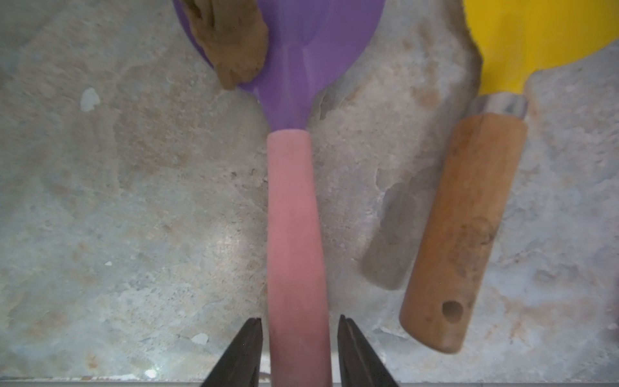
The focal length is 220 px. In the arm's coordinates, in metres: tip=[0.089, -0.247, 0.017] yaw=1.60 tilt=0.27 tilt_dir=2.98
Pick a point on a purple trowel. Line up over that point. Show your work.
Purple trowel: pixel (310, 36)
Spot straight below the gripper: (299, 308)
Gap right in the picture ~ 0.004 m
Gap up in the picture ~ 0.108 m
Picture right, in the arm's axes = (cos(yaw), sin(yaw)) = (cos(1.60), sin(1.60)) = (-0.029, 1.000)
Picture up, in the arm's axes = (-sin(yaw), cos(yaw)) = (-1.000, -0.029)
Move = gap right * picture right + gap up * picture up = 0.004 * (-0.029, 1.000) + 0.108 * (-1.000, -0.029) = (-0.108, 0.001) m
Target = tip + move = (0.089, -0.247) + (-0.108, 0.001) = (-0.019, -0.246) m
Distance to move = sqrt((-0.108)**2 + 0.001**2) = 0.108 m
Lined up to begin with (within 0.02 m)? 0.108 >= 0.02, so no
